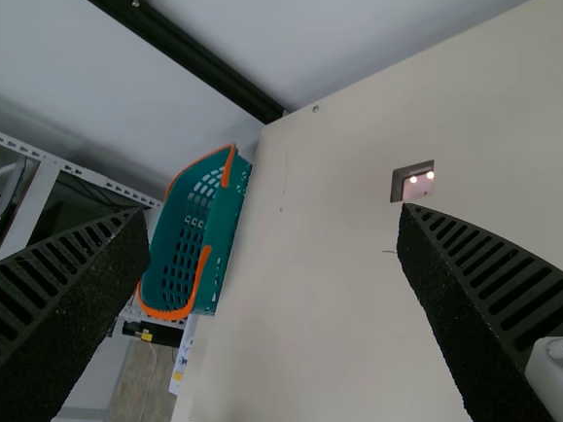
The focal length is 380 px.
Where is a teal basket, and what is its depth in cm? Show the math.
Position in the image: (181, 284)
Opposite edges: (171, 320), (213, 153)
Span in pixels = √((213 - 171)² + (320 - 153)²) = 172 px
True span ≈ 38.6 cm
Distance from the camera = focal length · true span / span in pixels = 380 · 38.6 / 172 = 85.3 cm
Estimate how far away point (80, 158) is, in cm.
136.5
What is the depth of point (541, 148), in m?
0.396
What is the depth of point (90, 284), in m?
0.087
